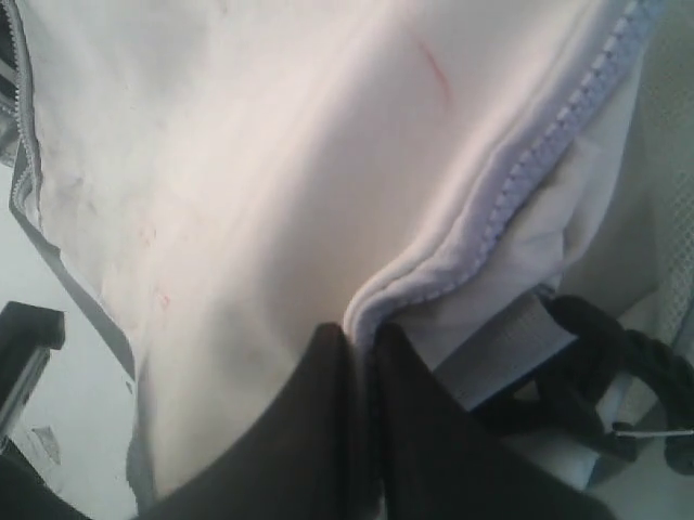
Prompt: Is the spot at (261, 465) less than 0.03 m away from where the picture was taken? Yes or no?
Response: no

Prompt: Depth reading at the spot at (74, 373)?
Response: That's 0.440 m.

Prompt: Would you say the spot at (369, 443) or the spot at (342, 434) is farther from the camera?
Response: The spot at (369, 443).

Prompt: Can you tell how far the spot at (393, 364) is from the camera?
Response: Its depth is about 0.095 m.

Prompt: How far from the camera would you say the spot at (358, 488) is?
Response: About 0.100 m.

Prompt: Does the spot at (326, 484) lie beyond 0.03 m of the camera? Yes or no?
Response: yes

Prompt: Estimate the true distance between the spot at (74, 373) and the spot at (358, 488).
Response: Around 0.412 m.

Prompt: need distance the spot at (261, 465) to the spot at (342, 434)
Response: 0.012 m or so.

